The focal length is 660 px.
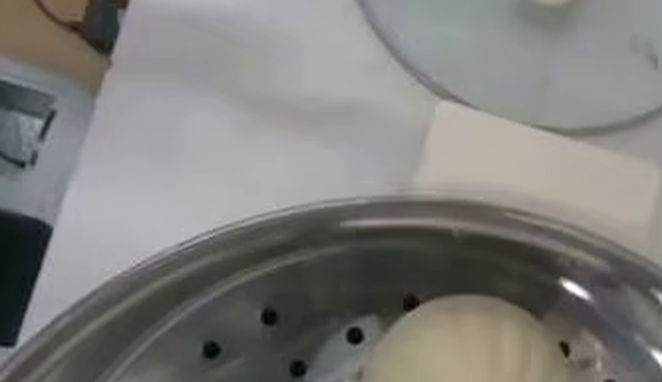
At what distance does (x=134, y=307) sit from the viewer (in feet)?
0.83

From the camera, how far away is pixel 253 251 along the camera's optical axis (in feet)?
0.83

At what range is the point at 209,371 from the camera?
0.26m

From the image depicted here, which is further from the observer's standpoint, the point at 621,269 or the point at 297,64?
the point at 297,64

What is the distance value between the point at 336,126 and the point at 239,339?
18.5cm

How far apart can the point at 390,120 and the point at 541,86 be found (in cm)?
9.7

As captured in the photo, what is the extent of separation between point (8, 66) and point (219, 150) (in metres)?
0.71

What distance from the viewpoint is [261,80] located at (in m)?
0.43

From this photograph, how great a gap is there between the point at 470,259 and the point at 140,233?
240 mm

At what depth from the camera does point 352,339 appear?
26.0 cm

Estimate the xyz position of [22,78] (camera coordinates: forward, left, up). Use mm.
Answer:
(1006, 417, 149)

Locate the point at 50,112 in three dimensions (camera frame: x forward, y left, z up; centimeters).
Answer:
(101.4, 38.6, 10.5)

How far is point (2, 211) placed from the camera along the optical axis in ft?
3.00

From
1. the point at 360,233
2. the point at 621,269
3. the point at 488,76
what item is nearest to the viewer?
the point at 621,269

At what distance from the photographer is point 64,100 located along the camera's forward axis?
1008 millimetres

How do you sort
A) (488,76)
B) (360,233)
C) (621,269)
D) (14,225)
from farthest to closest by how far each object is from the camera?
(14,225) → (488,76) → (360,233) → (621,269)

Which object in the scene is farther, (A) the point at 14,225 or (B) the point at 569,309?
(A) the point at 14,225

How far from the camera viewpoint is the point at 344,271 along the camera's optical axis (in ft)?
0.84

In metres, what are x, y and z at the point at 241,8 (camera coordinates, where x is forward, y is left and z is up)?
(0.438, 0.053, 0.111)

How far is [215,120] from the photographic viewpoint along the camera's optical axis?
0.43 meters

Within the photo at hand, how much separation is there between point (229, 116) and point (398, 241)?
20.7 cm

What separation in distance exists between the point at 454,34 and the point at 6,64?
0.79m
